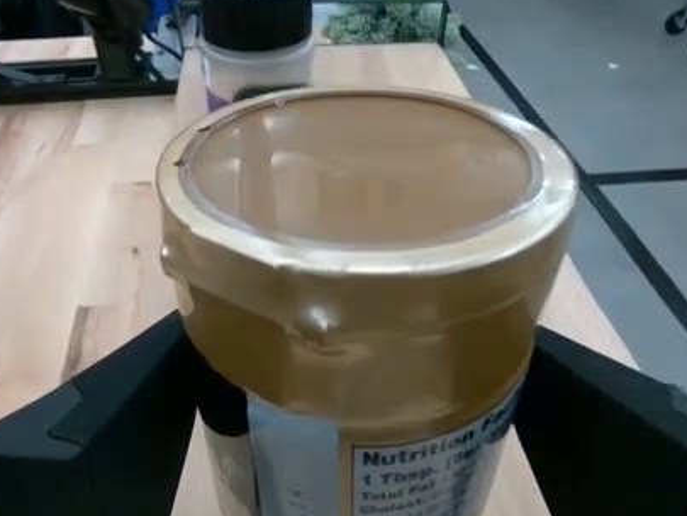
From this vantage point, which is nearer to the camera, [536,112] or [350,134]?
[350,134]

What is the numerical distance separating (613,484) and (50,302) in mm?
428

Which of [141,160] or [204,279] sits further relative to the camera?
[141,160]

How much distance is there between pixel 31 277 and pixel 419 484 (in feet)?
1.44

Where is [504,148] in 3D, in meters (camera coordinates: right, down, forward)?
(0.025, -0.017, 0.088)

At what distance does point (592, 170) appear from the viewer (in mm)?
2105

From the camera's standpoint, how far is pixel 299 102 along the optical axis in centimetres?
10.0

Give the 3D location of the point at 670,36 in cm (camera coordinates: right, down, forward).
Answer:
(172.6, -117.5, 299.9)

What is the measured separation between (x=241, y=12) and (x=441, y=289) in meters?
0.17

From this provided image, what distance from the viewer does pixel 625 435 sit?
0.07m

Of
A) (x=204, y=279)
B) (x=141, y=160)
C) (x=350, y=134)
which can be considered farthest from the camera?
(x=141, y=160)

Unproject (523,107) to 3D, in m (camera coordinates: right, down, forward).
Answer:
(0.769, -0.649, 2.414)

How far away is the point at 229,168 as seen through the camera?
8.6cm

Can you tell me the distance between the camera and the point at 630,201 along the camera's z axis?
78.00 inches

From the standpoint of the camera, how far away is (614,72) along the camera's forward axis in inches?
105.97

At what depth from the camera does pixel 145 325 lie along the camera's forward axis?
0.40 meters

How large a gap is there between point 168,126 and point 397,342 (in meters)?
0.59

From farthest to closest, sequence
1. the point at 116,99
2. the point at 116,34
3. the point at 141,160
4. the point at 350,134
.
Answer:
the point at 116,99 → the point at 116,34 → the point at 141,160 → the point at 350,134

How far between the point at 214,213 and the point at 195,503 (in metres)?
0.30

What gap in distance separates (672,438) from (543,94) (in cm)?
269.3

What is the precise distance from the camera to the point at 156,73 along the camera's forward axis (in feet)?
2.11

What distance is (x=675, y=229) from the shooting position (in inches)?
74.34

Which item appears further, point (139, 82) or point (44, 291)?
point (139, 82)
